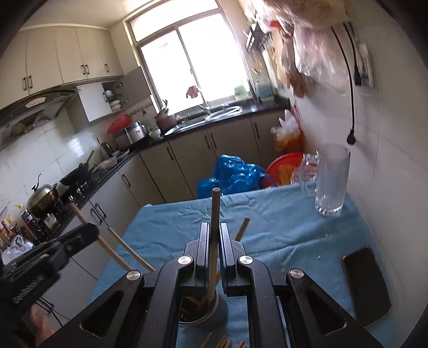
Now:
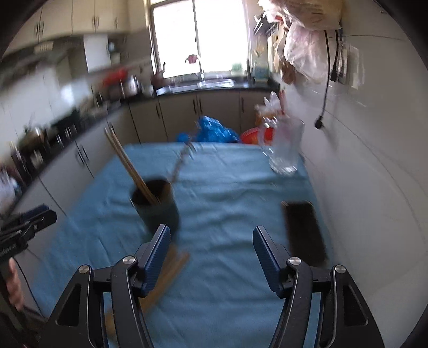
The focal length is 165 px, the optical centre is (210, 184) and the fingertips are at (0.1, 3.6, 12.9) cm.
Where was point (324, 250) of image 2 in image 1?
[391, 307]
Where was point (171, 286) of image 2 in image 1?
out of view
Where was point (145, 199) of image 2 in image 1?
[191, 303]
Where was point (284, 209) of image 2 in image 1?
[343, 264]
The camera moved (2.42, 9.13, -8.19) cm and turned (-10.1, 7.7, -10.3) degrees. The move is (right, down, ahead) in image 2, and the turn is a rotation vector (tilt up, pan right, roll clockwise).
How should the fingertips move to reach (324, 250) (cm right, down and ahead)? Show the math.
Match in image 1: (391, 307)
Lens distortion: too large to triangulate
Estimated depth ~ 24.4 cm
Right of the camera ~ 22.1 cm
Down from the camera ~ 12.8 cm
Offset = (right, down, depth) - fingertips = (22.1, 12.8, 24.4) - (0.1, 3.6, 12.9) = (22.0, 9.2, 11.5) cm
Between the fingers? no
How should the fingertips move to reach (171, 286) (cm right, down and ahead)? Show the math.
Match in image 1: out of view, so can't triangulate
Estimated depth ~ 23.9 cm
Right of the camera ~ -6.8 cm
Down from the camera ~ 17.5 cm
Offset = (right, down, depth) - fingertips = (-6.8, 17.5, 23.9) - (0.1, 3.6, 12.9) = (-6.9, 13.9, 11.0) cm
Between the fingers? no
